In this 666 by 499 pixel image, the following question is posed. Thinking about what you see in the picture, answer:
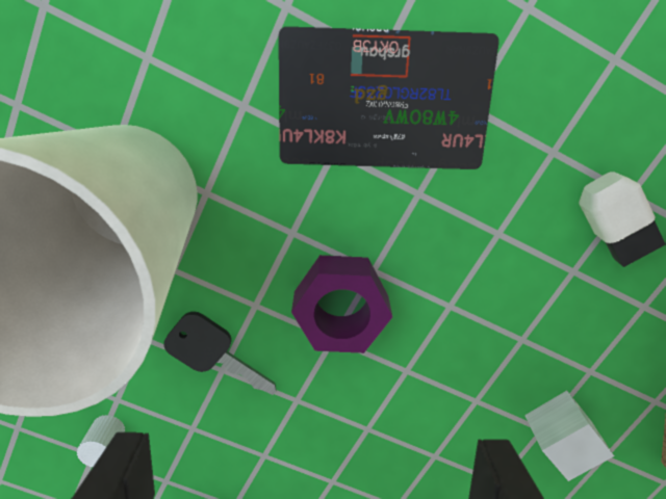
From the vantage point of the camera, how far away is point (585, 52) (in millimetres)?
210

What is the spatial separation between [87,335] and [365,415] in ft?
0.49

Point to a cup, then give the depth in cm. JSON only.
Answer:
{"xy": [83, 262], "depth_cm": 21.7}

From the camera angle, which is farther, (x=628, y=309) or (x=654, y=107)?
(x=628, y=309)

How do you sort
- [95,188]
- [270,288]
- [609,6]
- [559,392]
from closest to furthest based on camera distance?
[95,188]
[609,6]
[270,288]
[559,392]

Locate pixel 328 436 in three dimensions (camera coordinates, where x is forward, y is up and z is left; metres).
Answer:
(0.284, -0.100, 0.002)

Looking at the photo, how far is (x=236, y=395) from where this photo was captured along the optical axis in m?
0.27

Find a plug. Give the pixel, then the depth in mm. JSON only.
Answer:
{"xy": [621, 217], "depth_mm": 218}

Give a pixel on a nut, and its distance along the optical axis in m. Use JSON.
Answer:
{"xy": [348, 326], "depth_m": 0.246}

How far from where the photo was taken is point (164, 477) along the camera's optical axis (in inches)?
11.62

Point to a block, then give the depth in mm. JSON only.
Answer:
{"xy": [568, 436], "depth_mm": 252}

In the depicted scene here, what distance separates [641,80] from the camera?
0.21 metres

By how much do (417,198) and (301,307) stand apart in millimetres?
70

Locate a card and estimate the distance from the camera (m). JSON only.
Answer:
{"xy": [384, 97], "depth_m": 0.216}

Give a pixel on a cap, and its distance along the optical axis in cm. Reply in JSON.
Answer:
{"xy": [98, 439], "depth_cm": 26.3}

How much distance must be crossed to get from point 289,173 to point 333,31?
59mm

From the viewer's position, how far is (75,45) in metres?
0.21

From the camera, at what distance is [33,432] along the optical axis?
0.28 meters

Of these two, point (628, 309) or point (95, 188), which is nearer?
point (95, 188)

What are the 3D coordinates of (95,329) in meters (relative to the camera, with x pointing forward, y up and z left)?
(0.186, -0.028, 0.083)

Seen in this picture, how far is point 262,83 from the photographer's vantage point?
0.21 m

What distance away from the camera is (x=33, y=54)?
21.0cm

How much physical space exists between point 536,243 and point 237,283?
0.453 feet
